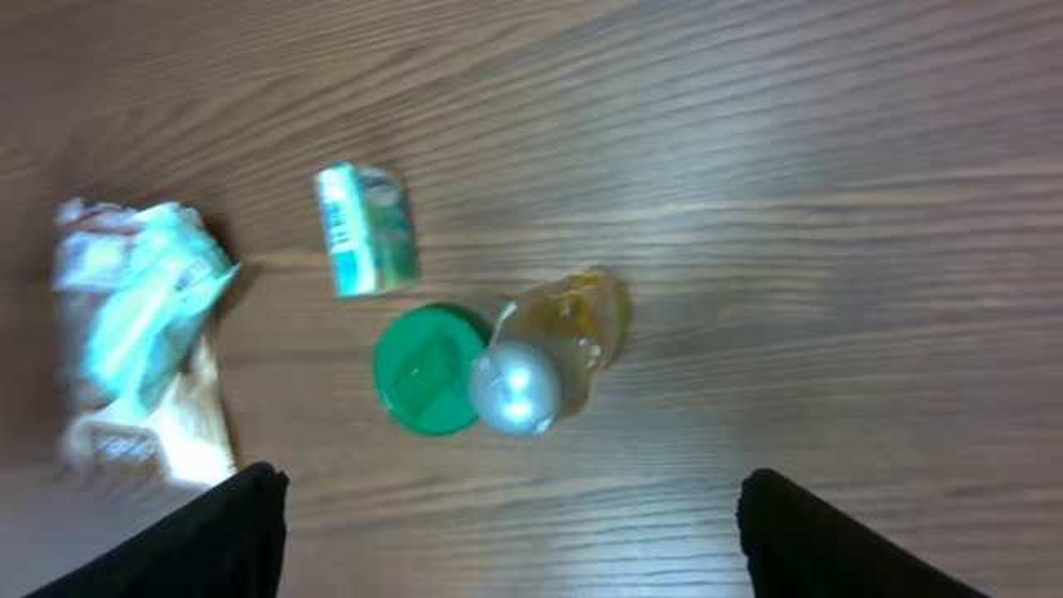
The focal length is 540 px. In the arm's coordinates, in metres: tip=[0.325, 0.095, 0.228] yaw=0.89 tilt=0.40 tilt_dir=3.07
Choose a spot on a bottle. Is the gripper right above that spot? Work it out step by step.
Bottle: at (552, 349)
Spot straight below the gripper: (608, 342)
Error right in the image ≈ -0.013 m
Error up in the image ≈ 0.009 m
Image right, in the arm's axes = (cos(yaw), sin(yaw)) = (cos(0.89), sin(0.89)) = (0.629, 0.777)
Image up, in the arm's axes = (-sin(yaw), cos(yaw)) = (-0.777, 0.629)
Move = error right · image right + error up · image up = -0.013 · (0.629, 0.777) + 0.009 · (-0.777, 0.629) = (-0.015, -0.004) m
New position = tip + move = (0.325, 0.095) + (-0.015, -0.004) = (0.310, 0.091) m
Distance to move = √((-0.015)² + (-0.004)²) = 0.016 m
Lined up (within 0.02 m)? 0.016 < 0.02, so yes
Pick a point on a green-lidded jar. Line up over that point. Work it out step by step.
Green-lidded jar: at (434, 341)
Spot straight below the gripper: (608, 342)
Error right in the image ≈ -0.086 m
Error up in the image ≈ -0.005 m
Image right, in the arm's axes = (cos(yaw), sin(yaw)) = (cos(0.89), sin(0.89)) = (0.629, 0.777)
Image up, in the arm's axes = (-sin(yaw), cos(yaw)) = (-0.777, 0.629)
Move = error right · image right + error up · image up = -0.086 · (0.629, 0.777) + (-0.005) · (-0.777, 0.629) = (-0.050, -0.070) m
New position = tip + move = (0.325, 0.095) + (-0.050, -0.070) = (0.275, 0.025) m
Distance to move = √((-0.050)² + (-0.070)²) = 0.086 m
Lined up before the move (within 0.02 m)? 0.086 ≥ 0.02, so no
